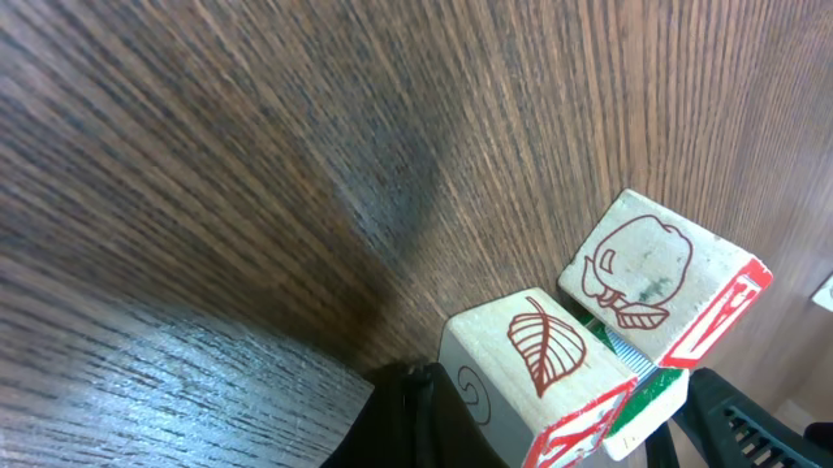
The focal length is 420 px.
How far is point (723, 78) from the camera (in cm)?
9.8
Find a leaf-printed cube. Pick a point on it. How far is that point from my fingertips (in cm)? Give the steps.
Where the fingertips would meet: pixel (413, 384), depth ≈ 9.5 cm
Leaf-printed cube: pixel (542, 378), depth ≈ 8.3 cm
Forward = object depth − fingertip depth = 8.3 − 9.5 = -1.2 cm
Right of the fingertips ≈ 2.6 cm
Down from the fingertips ≈ -0.5 cm
Distance = √(forward² + right² + down²) = √((-1.2)² + 2.6² + (-0.5)²) = 2.9 cm
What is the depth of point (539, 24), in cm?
6.4
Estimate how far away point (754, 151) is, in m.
0.127
